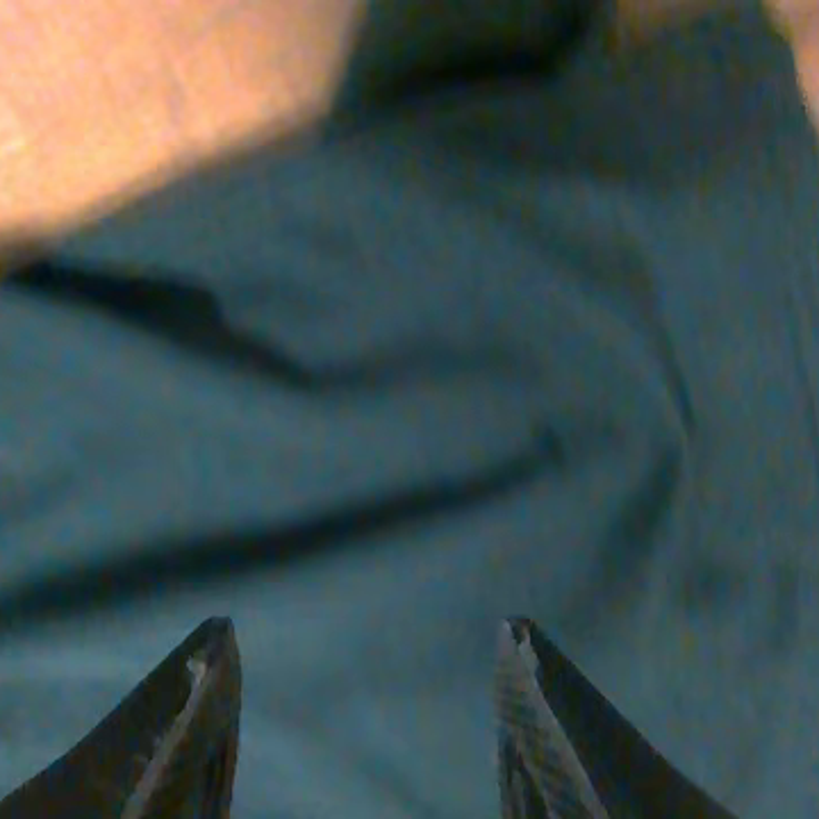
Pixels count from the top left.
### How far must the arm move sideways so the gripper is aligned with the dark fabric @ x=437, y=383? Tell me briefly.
Around 1.9 cm right.

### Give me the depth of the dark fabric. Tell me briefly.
It's roughly 20.7 cm from the lens.

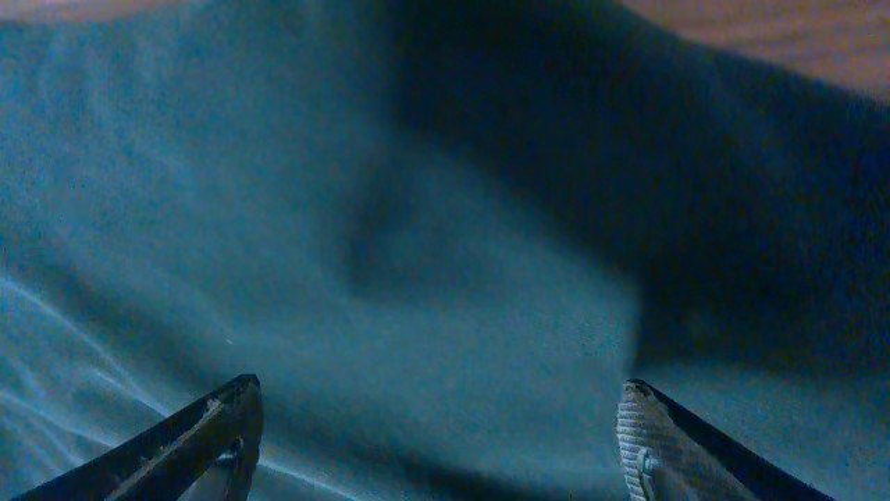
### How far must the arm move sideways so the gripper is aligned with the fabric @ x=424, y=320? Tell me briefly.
Around 0.4 cm left.

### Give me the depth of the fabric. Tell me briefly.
It's roughly 12.4 cm from the lens.

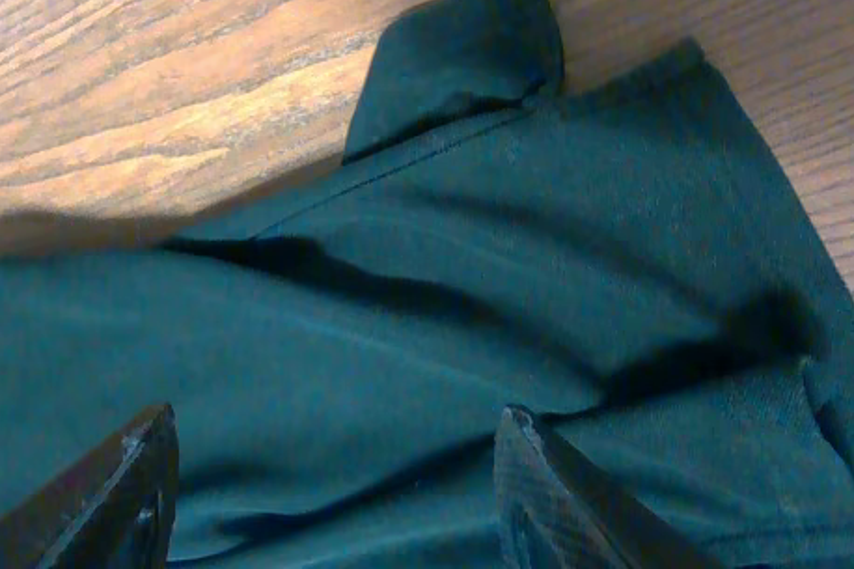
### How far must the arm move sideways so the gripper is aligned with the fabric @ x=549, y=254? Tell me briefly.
Around 7.1 cm right.

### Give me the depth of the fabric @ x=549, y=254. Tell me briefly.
It's roughly 20.5 cm from the lens.

